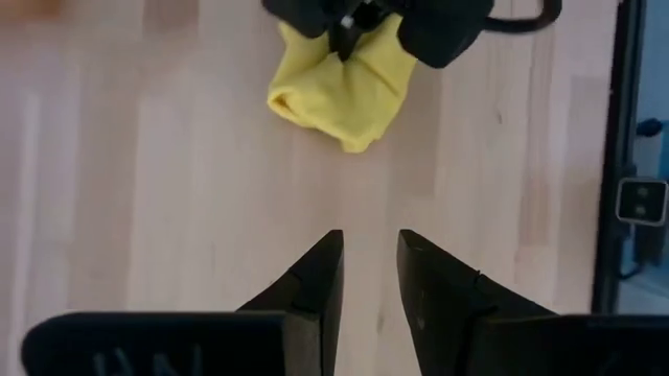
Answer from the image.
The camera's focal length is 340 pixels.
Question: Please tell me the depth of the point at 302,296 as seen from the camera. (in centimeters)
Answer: 6.4 cm.

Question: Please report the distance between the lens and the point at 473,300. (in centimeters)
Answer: 6.2 cm.

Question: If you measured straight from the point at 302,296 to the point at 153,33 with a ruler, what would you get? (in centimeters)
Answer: 33.1 cm.

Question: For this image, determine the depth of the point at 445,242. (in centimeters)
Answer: 33.8 cm.

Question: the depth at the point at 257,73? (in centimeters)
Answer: 31.5 cm.

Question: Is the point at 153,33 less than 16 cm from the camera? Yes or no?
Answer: No.

